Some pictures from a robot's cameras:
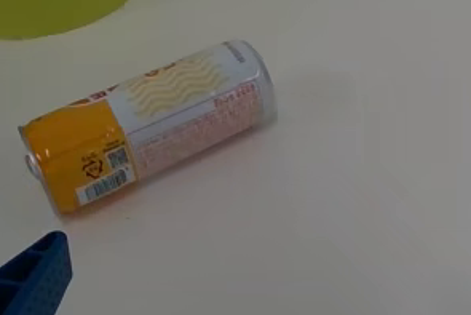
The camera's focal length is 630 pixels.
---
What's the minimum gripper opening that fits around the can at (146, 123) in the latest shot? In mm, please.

54

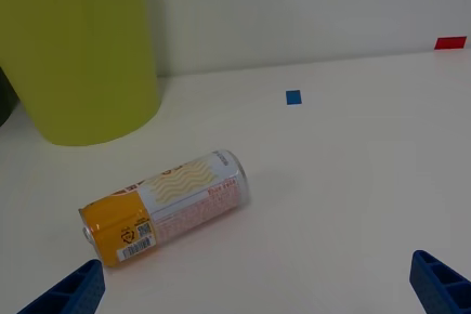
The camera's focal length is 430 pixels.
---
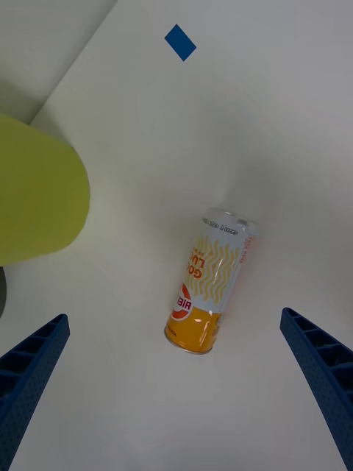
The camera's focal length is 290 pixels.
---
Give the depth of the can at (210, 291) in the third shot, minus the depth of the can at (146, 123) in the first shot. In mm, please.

-70

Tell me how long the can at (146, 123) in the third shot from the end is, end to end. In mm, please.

132

